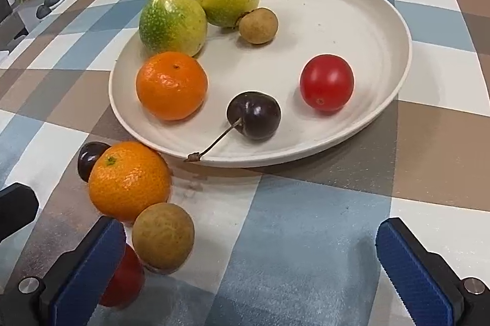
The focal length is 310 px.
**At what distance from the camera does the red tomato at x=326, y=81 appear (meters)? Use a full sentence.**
In camera coordinates, the red tomato at x=326, y=81 has a depth of 0.150m.

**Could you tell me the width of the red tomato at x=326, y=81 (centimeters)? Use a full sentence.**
The red tomato at x=326, y=81 is approximately 2.9cm in width.

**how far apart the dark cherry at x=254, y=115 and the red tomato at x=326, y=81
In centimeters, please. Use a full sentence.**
From the dark cherry at x=254, y=115 to the red tomato at x=326, y=81 it is 4.0cm.

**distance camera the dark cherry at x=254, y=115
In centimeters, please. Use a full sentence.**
The camera sees the dark cherry at x=254, y=115 at a depth of 14.9cm.

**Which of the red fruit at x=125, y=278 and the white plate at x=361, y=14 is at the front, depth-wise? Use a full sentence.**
In the depth comparison of the red fruit at x=125, y=278 and the white plate at x=361, y=14, the closer one is the red fruit.

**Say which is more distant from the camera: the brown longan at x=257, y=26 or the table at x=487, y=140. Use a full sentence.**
When the brown longan at x=257, y=26 and the table at x=487, y=140 are compared by camera distance, the farther is the brown longan.

